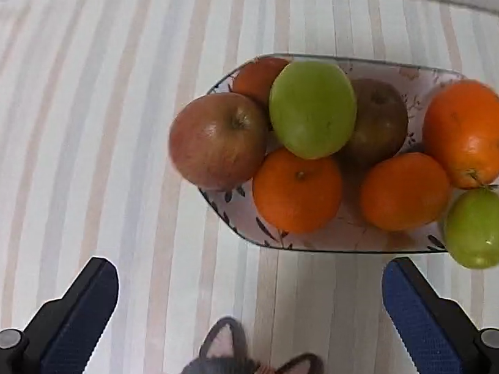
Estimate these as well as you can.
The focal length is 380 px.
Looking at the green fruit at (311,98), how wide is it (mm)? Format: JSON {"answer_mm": 54}
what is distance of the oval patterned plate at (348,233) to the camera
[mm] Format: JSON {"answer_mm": 263}
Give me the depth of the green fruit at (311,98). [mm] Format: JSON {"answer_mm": 215}
